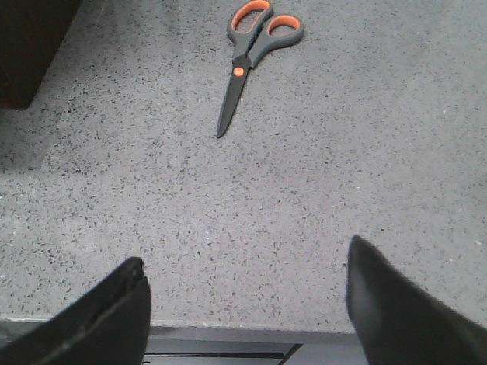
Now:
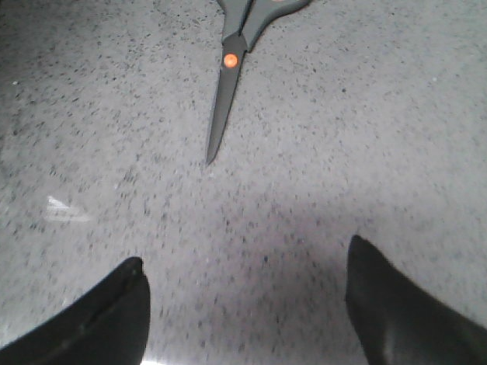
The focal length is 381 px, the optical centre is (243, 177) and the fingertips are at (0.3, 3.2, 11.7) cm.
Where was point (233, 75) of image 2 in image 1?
[240, 81]
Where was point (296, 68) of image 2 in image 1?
[289, 81]
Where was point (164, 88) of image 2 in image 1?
[186, 89]
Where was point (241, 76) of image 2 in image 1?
[247, 84]
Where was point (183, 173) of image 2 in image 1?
[199, 142]
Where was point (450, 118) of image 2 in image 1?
[412, 117]
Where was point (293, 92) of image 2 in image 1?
[287, 95]
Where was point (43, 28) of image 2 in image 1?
[98, 48]
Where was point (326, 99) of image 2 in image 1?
[313, 100]
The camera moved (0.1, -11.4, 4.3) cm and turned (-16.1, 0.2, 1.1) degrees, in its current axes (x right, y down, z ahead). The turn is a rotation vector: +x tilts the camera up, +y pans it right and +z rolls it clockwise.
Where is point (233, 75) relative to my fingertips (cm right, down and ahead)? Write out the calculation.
Same point in image 1: (240, 81)
Lens distortion: small
Corrected for the turn = (240, 81) rotated by (16.1, -0.2, -1.1) degrees = (235, -45)
Disparity in y = -45 - 75 = -120 px
Pixels from centre = -45 - 177 = -222 px
Depth = (focal length * move down - pixels from centre * move ahead) / disparity = (381 * (-11.4) - (-222) * 4.3) / (-120) = (-4343.4 - (-954.6)) / (-120) = -3388.8 / (-120) = 28.2 cm
Right of the camera = (x - centre x) * depth / focal length = (233 - 243) * 28.2 / 381 = -0.7 cm
Down from the camera = (y - centre y) * depth / focal length = (75 - 177) * 28.2 / 381 = -7.5 cm
From the fingertips = (right, down, depth) - fingertips = (-0.7, -7.5, 28.2) - (0.3, 3.2, 11.7) = (-1.0, -10.7, 16.5) cm
Would the fingertips close on that exact spot? no
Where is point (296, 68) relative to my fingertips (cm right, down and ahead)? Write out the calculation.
Same point in image 1: (289, 81)
Lens distortion: small
Corrected for the turn = (289, 81) rotated by (16.1, -0.2, -1.1) degrees = (290, -46)
Disparity in y = -46 - 68 = -114 px
Pixels from centre = -46 - 177 = -223 px
Depth = (focal length * move down - pixels from centre * move ahead) / disparity = (381 * (-11.4) - (-223) * 4.3) / (-114) = (-4343.4 - (-958.9)) / (-114) = -3384.5 / (-114) = 29.7 cm
Right of the camera = (x - centre x) * depth / focal length = (296 - 243) * 29.7 / 381 = 4.1 cm
Down from the camera = (y - centre y) * depth / focal length = (68 - 177) * 29.7 / 381 = -8.5 cm
From the fingertips = (right, down, depth) - fingertips = (4.1, -8.5, 29.7) - (0.3, 3.2, 11.7) = (3.8, -11.7, 18.0) cm
Would the fingertips close on that exact spot? no
